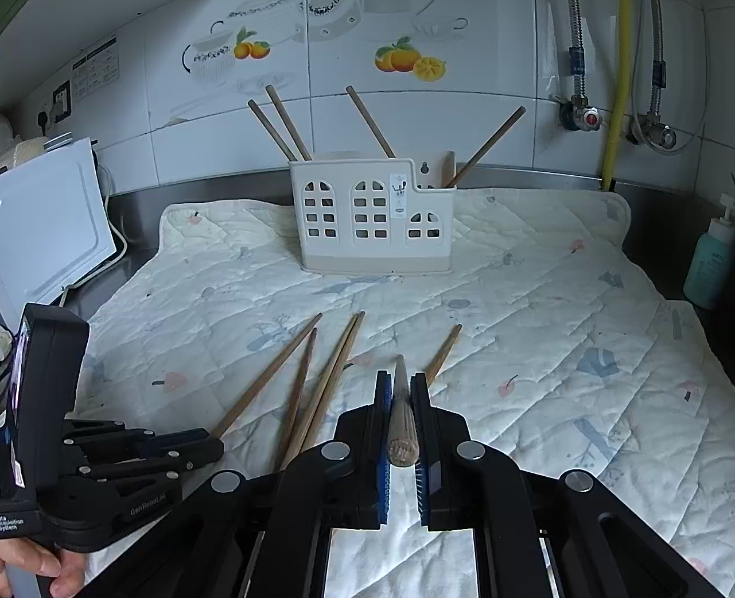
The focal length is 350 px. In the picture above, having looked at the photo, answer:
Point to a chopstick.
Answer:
(400, 415)

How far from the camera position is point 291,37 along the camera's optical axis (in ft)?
1.348

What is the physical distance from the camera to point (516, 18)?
343 mm

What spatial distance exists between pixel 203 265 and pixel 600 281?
0.555 meters

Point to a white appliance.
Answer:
(35, 231)

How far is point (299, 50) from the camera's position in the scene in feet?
1.384

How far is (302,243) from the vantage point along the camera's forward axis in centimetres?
44.0

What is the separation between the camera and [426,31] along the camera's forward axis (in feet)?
1.253

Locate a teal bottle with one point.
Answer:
[710, 263]

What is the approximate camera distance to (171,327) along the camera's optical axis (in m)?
0.360

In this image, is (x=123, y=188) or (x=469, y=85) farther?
(x=123, y=188)

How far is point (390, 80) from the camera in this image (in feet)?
1.412

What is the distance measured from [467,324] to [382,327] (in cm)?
8.3

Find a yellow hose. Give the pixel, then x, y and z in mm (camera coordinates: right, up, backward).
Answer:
[623, 47], at (340, 345, -291)

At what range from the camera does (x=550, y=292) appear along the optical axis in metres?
0.370

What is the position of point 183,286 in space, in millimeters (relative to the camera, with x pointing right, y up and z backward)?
(-255, 17, -443)

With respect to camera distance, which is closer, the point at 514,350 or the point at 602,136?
the point at 514,350

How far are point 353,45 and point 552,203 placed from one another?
1.207 ft

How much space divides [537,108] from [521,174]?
10.5 cm

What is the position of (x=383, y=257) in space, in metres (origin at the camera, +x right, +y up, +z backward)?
(0.019, 0.050, -0.423)

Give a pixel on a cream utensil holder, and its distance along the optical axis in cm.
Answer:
[368, 217], 39.9 cm

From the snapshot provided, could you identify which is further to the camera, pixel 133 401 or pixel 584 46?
pixel 584 46
